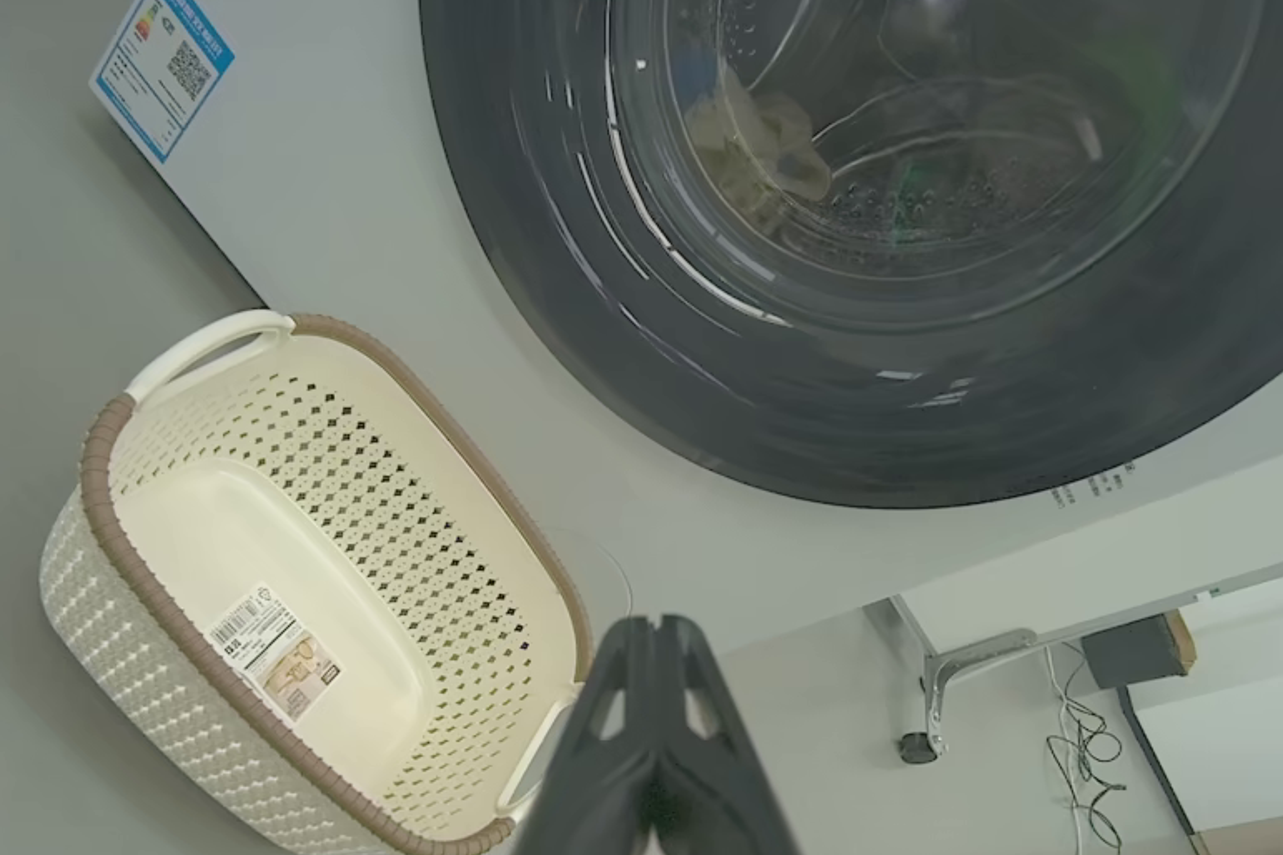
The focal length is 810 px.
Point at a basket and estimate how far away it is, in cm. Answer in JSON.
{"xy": [312, 604], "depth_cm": 53.4}
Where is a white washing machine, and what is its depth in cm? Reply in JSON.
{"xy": [859, 243], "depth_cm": 44.2}
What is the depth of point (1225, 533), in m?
1.124
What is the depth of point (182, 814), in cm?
43.6
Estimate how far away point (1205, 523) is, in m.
1.123
